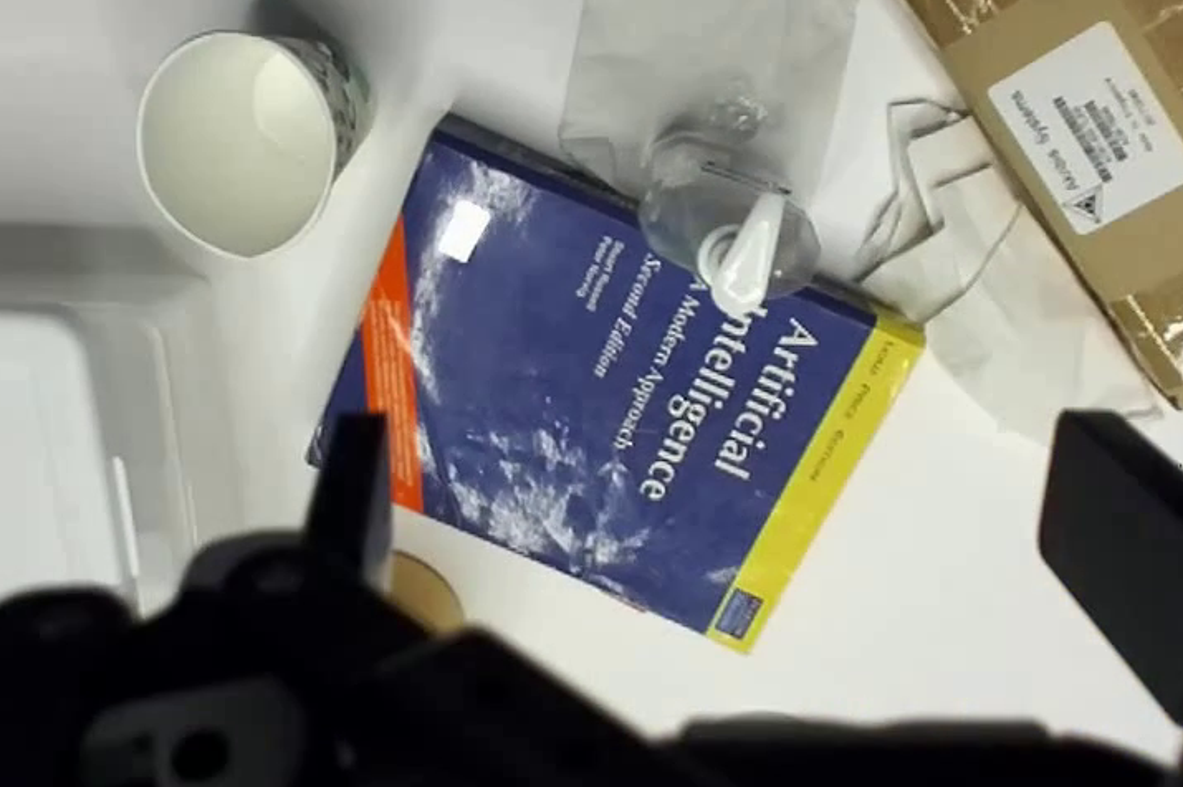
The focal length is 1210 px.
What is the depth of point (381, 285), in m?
0.569
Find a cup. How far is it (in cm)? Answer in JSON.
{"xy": [258, 101], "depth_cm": 60.0}
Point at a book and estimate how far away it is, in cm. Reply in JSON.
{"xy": [627, 427], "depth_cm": 57.4}
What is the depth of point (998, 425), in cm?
59.4
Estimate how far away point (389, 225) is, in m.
0.607
